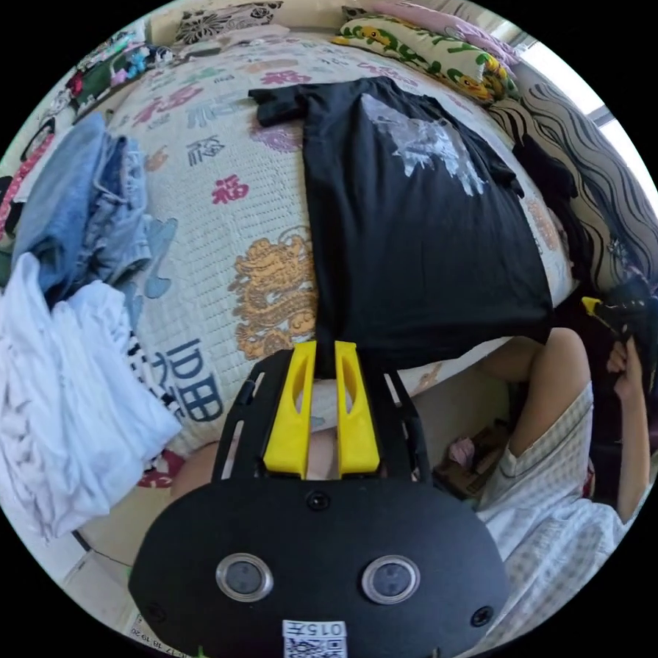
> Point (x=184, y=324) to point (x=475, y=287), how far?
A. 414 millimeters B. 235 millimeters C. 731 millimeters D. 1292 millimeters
A.
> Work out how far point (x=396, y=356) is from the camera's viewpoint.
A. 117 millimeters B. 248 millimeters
B.
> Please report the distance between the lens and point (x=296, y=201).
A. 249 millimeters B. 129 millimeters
A.
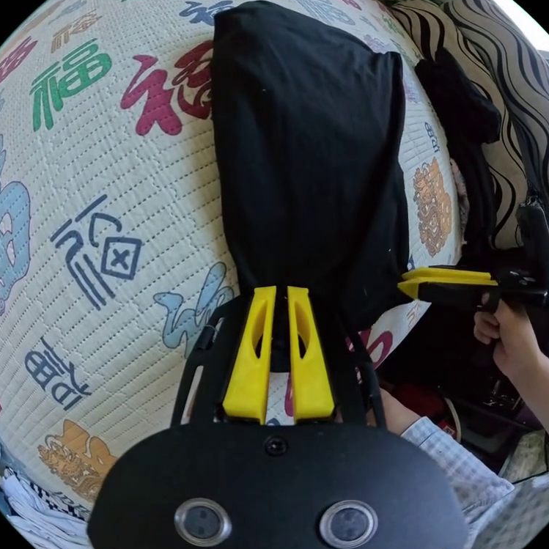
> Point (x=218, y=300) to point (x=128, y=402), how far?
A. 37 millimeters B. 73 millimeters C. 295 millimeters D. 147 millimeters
D.
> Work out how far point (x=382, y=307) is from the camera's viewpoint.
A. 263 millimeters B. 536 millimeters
A.
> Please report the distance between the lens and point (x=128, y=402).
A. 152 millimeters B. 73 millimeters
A.
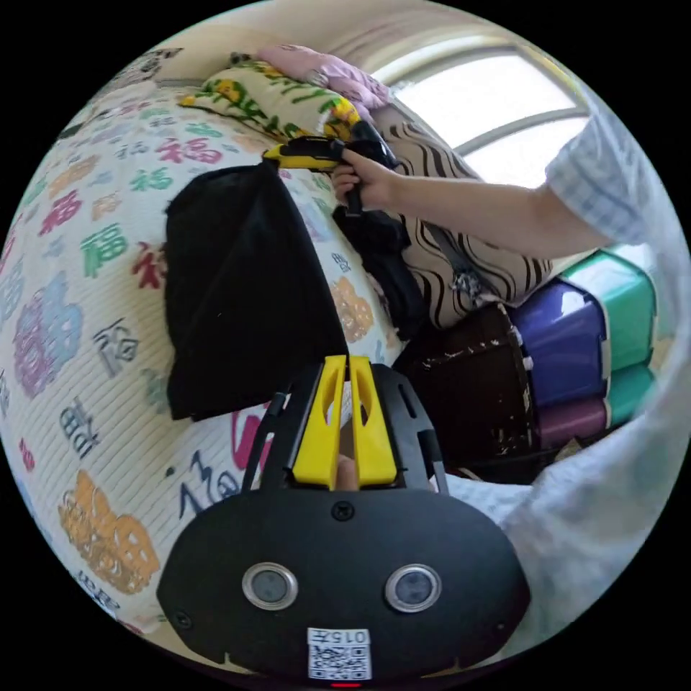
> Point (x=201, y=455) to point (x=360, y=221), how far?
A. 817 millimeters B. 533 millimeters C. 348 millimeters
A.
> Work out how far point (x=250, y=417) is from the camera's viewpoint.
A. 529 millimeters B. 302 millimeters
B.
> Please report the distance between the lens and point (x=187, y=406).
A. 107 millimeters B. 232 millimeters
B.
